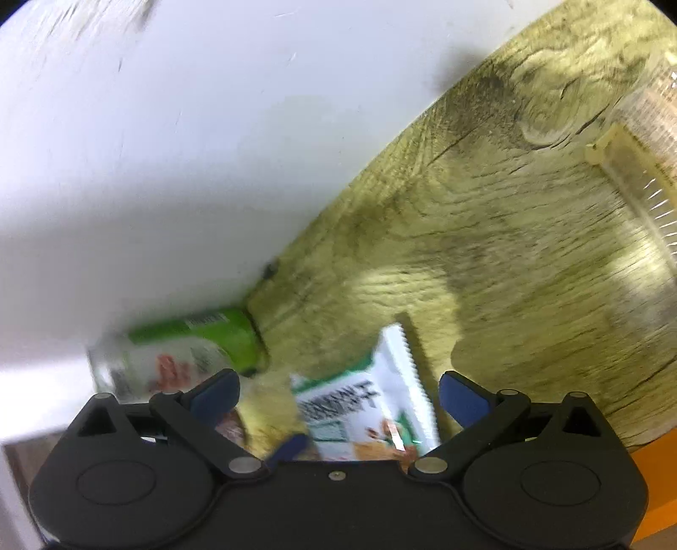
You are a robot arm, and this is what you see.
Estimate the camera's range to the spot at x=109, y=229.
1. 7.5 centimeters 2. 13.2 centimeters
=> 2.
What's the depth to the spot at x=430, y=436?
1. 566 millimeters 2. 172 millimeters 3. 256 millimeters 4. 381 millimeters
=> 2.
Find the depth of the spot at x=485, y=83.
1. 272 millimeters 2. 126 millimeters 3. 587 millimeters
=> 2.
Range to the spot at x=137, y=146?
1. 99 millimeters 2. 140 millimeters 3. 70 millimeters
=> 1.
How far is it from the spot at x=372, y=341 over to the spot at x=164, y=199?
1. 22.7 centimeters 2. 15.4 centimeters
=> 2.
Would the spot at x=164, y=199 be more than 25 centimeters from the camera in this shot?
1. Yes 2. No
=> 2.
